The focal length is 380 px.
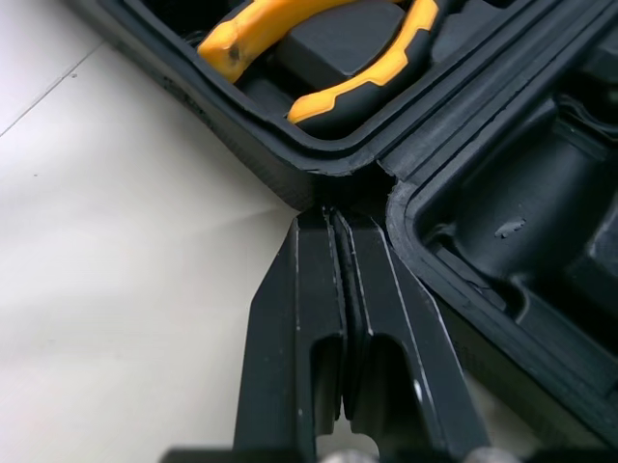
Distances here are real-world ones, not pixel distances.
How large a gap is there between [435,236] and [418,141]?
2.7 cm

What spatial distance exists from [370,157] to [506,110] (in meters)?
0.043

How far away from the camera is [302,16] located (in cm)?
11.6

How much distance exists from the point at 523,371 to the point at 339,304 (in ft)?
0.121

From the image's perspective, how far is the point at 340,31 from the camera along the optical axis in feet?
0.375

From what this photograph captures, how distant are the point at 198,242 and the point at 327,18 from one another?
0.079 metres

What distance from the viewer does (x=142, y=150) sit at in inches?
4.94

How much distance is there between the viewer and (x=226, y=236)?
11.0 cm

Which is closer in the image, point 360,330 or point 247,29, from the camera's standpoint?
point 360,330

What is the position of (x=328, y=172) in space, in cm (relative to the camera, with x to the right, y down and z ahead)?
(0.4, -1.3, 8.3)

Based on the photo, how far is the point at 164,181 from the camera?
0.119 m

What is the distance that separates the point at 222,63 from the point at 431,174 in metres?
0.067

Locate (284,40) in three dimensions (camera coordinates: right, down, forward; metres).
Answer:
(-0.007, -0.059, 0.116)

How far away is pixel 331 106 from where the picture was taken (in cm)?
9.5

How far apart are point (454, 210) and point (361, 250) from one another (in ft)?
0.146

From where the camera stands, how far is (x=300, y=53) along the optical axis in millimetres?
114

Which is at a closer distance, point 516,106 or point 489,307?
point 489,307

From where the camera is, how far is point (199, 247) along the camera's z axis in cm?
10.9

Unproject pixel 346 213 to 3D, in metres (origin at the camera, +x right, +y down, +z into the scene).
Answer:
(0.008, -0.004, 0.081)

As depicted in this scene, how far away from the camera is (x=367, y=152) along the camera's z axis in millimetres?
88
